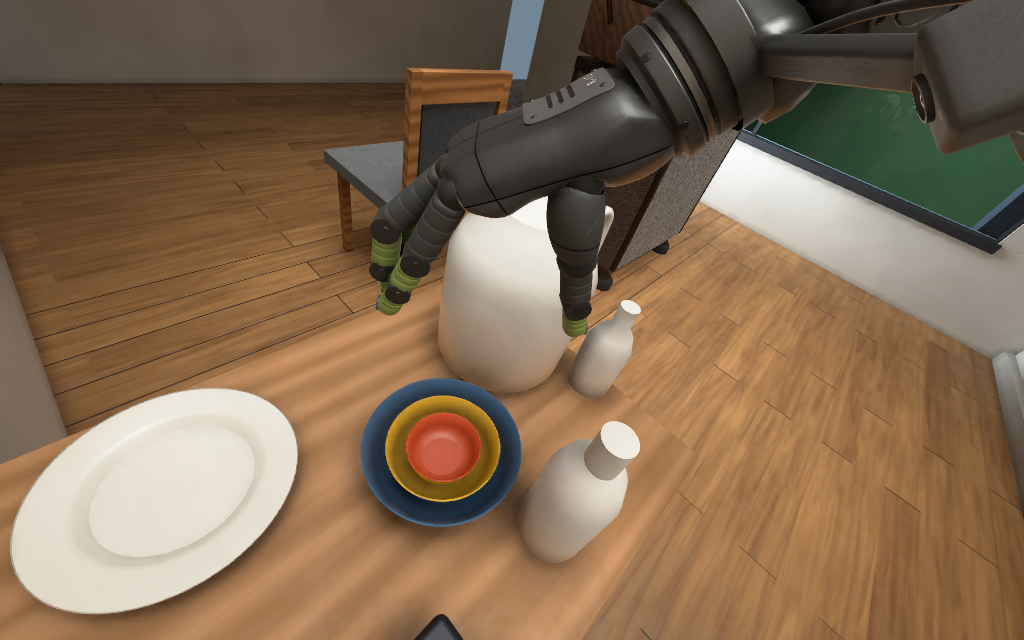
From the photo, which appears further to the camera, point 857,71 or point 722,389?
point 722,389

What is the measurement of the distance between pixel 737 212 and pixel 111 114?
4338 millimetres

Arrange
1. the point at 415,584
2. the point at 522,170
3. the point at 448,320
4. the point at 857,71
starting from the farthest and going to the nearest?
the point at 448,320
the point at 415,584
the point at 522,170
the point at 857,71

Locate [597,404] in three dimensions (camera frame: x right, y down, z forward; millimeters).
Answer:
(133, 131, 606)

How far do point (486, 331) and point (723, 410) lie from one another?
157.9 cm

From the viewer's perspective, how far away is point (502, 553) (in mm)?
428

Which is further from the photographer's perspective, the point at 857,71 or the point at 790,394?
the point at 790,394

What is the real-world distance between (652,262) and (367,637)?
2.443 meters

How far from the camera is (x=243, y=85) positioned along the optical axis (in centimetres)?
298.5

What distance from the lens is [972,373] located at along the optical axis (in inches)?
94.44

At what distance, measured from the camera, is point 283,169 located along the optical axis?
7.440ft

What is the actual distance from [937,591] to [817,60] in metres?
2.058

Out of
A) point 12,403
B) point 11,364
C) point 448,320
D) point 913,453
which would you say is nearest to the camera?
point 448,320

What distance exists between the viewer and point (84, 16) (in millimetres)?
2298

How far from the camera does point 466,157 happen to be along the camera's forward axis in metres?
0.171

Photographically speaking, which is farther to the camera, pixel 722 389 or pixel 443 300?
pixel 722 389

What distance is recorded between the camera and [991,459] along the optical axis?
1866 millimetres

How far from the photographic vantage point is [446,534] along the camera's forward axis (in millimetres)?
429

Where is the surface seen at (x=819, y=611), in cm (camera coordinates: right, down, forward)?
(93.2, 88.4, 118.5)

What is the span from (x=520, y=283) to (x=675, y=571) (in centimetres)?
118.2

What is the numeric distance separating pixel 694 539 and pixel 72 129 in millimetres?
3485

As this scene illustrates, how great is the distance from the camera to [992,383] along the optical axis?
236.8cm

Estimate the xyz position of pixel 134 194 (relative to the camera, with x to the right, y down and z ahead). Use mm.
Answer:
(-1759, -585, 1821)
